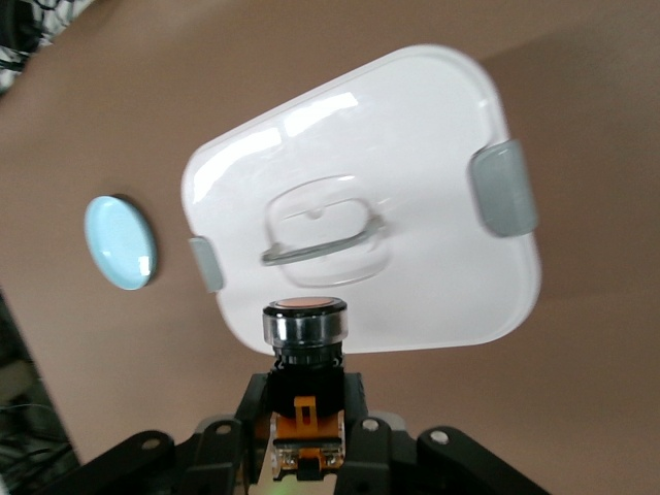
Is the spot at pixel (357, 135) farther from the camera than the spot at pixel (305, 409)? yep
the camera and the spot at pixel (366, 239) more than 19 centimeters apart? yep
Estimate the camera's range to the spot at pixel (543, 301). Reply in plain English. The camera is 43.2 centimeters from the spot at pixel (543, 301).
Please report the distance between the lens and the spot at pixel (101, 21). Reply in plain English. 64.3 centimeters or so.
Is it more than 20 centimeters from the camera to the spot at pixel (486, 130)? yep
